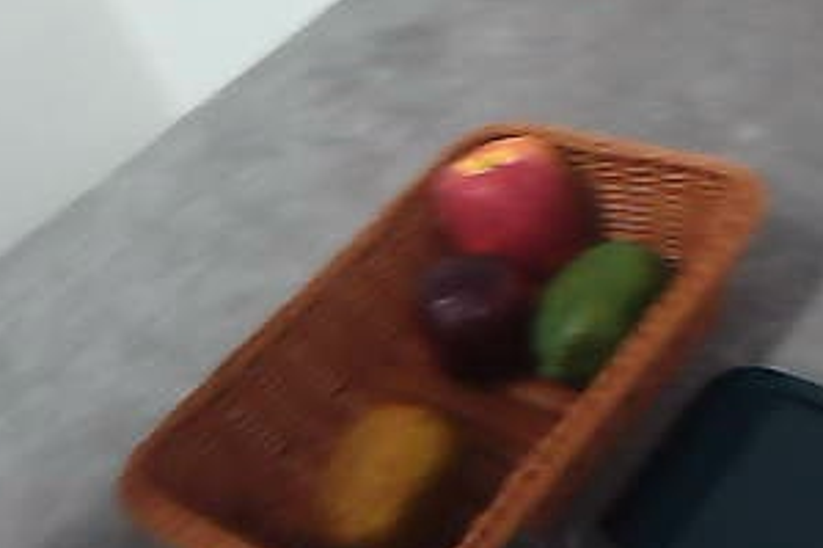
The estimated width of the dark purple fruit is 5.1 centimetres.
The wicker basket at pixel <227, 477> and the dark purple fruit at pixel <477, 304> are 14.3 centimetres apart.
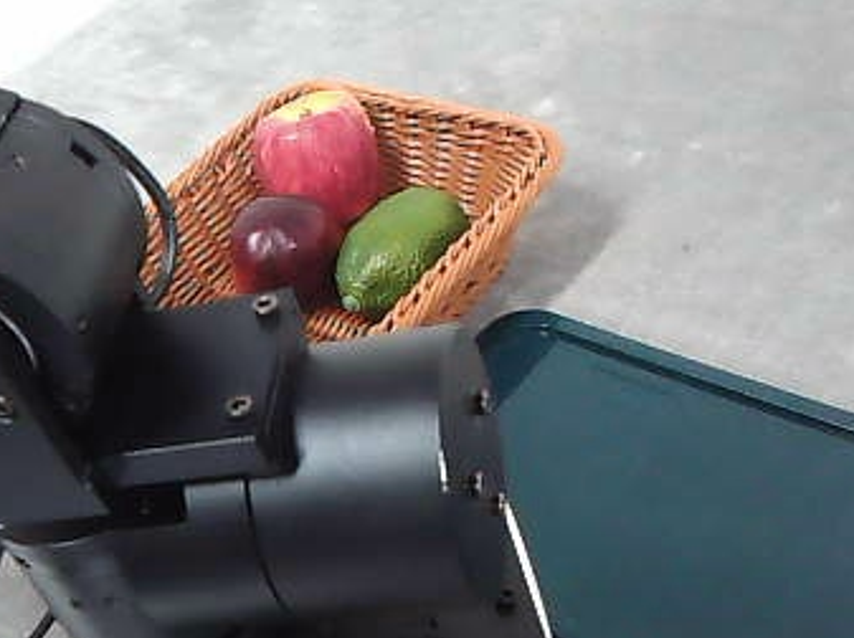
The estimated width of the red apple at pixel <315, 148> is 6.6 centimetres.
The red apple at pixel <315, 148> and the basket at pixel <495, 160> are 9.5 centimetres apart.
